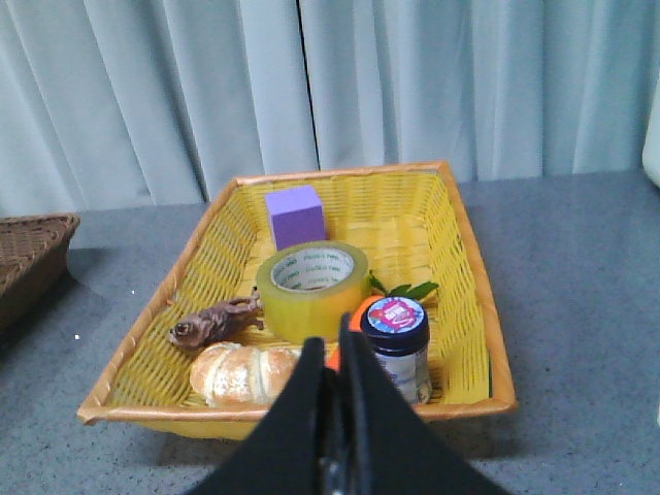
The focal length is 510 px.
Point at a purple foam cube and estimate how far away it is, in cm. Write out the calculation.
Location: (296, 216)
Edges: (270, 222), (323, 210)
Span in the image = √((323 - 270)² + (222 - 210)²) = 54 px
Physical span ≈ 6.3 cm
Distance = focal length · physical span / span in the image = 510 · 6.3 / 54 = 59.5 cm
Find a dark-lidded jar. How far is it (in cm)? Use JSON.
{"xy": [399, 345], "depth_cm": 34.9}
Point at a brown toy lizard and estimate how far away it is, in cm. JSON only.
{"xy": [213, 321], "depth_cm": 43.8}
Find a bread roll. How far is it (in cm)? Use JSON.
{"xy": [249, 374], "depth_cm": 37.1}
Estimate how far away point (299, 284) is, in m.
0.536
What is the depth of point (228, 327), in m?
0.444
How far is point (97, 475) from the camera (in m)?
0.379
